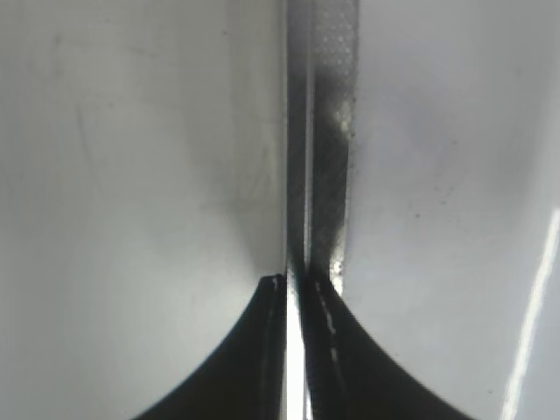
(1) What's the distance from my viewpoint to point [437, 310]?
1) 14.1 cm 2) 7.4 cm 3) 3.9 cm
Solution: 1
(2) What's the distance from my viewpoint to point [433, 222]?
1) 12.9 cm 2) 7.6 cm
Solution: 1
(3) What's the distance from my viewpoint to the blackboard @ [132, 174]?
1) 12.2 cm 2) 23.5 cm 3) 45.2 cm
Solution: 1
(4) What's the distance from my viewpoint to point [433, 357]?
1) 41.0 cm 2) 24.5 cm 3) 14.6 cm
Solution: 3
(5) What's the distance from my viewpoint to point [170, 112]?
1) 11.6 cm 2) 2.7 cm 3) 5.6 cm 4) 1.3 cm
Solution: 1
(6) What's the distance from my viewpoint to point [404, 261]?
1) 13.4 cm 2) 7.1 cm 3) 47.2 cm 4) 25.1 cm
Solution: 1
